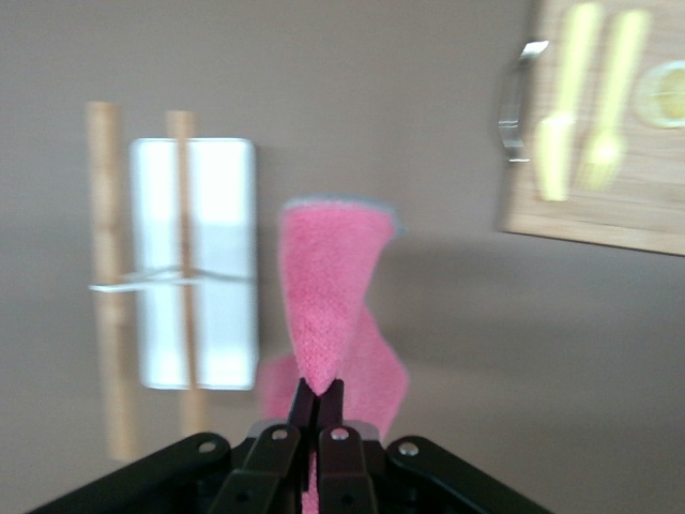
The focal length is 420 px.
What's the distance from my viewpoint to the point at (527, 344)? Use centimeters. Leave out the unit. Answer: 41.1
Find the real distance, not the image one, between the point at (229, 192) and the point at (402, 240). Use centimeters. Leave out the unit. Answer: 17.0
Of the point at (335, 367) and the point at (402, 240), which has the smaller depth? Answer: point at (335, 367)
From the camera, how far is the point at (289, 433)? Use centimeters. Leave out the unit. Answer: 11.9
Estimate the camera's range to the point at (49, 110). Use centimeters. Leave out the unit. Answer: 38.5
